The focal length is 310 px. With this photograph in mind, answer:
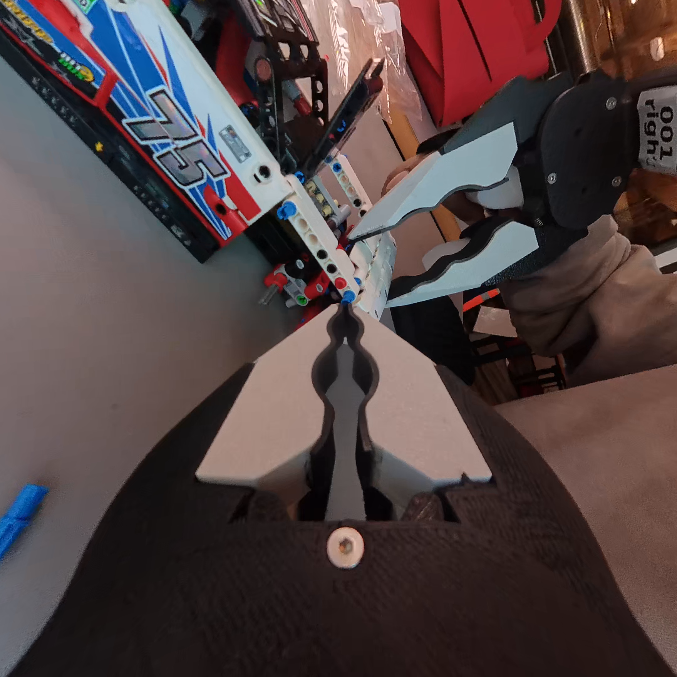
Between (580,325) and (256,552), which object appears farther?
(580,325)

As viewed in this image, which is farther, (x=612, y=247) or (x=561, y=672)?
(x=612, y=247)

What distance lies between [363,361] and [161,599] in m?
0.072

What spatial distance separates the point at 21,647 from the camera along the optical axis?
73mm

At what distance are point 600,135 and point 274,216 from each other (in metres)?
0.179

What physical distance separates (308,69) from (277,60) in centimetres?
3.1

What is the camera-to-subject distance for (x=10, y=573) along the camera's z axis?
2.96 inches

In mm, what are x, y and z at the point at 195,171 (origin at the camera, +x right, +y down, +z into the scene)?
(-56, -67, 124)

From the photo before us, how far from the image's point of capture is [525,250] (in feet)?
0.608

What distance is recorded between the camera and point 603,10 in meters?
4.253

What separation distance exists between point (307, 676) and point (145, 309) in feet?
0.384

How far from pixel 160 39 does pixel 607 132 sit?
0.211 metres

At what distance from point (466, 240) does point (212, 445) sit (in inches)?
8.00

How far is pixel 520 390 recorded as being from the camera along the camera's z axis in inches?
163.17

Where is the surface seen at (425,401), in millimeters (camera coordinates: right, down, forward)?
(24, 17, 83)

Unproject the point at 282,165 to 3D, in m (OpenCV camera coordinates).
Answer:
(-0.024, -0.076, 0.135)

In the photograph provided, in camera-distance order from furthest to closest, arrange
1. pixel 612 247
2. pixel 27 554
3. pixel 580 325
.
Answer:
pixel 580 325
pixel 612 247
pixel 27 554

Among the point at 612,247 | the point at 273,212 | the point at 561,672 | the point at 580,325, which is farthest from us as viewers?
the point at 580,325

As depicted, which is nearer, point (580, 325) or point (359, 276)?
point (359, 276)

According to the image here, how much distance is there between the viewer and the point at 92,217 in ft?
0.372

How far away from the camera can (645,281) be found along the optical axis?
0.303 meters

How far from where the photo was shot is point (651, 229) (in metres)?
4.503

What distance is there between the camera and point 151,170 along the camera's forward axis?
125mm
